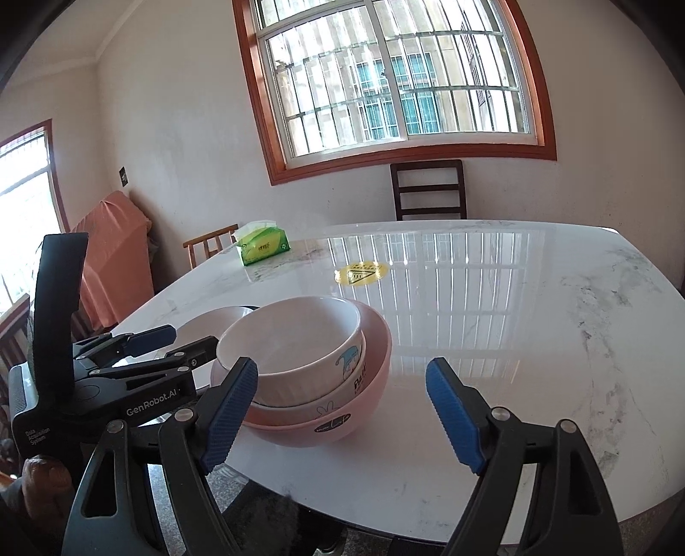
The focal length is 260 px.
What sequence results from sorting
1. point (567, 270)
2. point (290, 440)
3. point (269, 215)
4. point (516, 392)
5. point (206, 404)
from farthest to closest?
1. point (269, 215)
2. point (567, 270)
3. point (516, 392)
4. point (290, 440)
5. point (206, 404)

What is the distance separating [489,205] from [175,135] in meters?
2.119

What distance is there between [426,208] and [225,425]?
128.3cm

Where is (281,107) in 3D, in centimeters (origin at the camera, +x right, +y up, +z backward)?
(-37.0, 112.5, -130.2)

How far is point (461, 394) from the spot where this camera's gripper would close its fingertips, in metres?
0.063

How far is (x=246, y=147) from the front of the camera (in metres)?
1.342

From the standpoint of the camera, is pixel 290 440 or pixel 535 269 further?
pixel 535 269

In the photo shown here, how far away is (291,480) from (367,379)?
4.53 inches

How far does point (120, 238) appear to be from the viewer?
1.649 meters

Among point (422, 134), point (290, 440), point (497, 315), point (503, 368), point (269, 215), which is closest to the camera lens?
point (290, 440)

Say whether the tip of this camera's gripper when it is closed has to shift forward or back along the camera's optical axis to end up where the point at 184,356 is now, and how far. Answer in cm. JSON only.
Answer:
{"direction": "forward", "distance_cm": 2.0}

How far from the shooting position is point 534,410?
17.2cm

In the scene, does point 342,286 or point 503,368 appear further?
point 342,286

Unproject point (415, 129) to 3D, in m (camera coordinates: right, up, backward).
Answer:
(0.396, 0.861, -1.174)

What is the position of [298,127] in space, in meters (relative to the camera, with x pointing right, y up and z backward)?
(-0.266, 1.007, -1.382)

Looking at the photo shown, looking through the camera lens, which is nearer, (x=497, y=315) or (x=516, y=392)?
(x=516, y=392)

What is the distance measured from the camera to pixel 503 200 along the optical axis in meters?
1.030

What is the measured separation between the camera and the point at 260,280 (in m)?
0.559

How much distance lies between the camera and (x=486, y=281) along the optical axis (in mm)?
373

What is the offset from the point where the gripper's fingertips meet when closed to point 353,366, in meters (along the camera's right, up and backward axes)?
(0.007, -0.012, -0.035)

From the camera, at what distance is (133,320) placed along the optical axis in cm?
54.3

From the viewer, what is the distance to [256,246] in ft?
2.147

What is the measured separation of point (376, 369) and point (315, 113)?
5.212 feet

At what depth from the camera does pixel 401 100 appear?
42.89 inches

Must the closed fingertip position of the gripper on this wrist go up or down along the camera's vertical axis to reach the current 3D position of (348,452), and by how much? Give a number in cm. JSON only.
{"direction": "down", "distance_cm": 10.0}

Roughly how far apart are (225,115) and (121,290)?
5.364 feet

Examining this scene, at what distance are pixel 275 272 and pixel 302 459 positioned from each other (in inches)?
17.43
